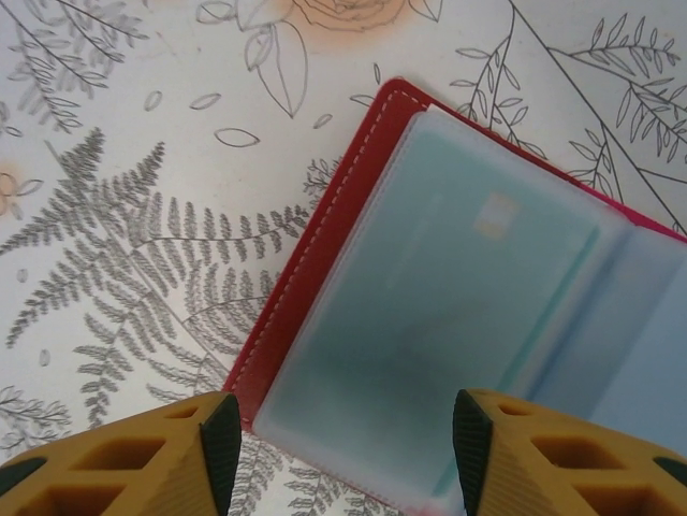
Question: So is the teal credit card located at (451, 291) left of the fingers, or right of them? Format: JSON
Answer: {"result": "right"}

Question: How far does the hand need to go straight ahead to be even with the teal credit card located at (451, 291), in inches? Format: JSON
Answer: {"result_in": 1.0}

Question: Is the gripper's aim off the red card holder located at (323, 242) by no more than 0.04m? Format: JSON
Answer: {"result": true}

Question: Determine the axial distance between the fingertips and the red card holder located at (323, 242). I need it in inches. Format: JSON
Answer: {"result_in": 1.6}

